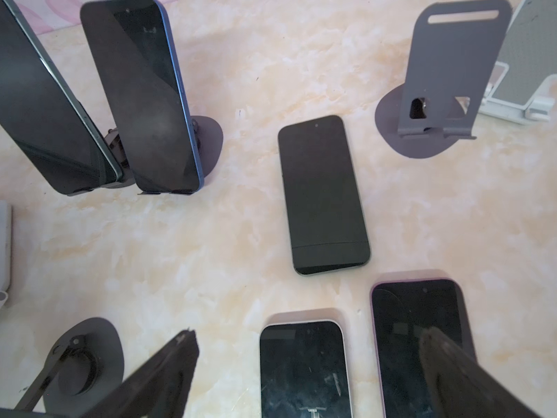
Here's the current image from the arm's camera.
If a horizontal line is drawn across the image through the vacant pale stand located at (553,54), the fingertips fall below it.
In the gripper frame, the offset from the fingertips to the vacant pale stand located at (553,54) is 19.6 cm right, 10.7 cm up and 15.2 cm forward.
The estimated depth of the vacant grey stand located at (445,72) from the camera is 17.1 cm.
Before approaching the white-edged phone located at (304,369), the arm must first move 0.1 cm left and 10.2 cm down.
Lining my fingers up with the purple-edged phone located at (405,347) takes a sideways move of 7.7 cm right.
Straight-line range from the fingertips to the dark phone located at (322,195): 14.5 cm.
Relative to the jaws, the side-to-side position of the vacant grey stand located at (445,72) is 10.4 cm right.
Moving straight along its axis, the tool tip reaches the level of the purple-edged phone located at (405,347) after 5.3 cm.
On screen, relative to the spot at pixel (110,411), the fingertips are higher.
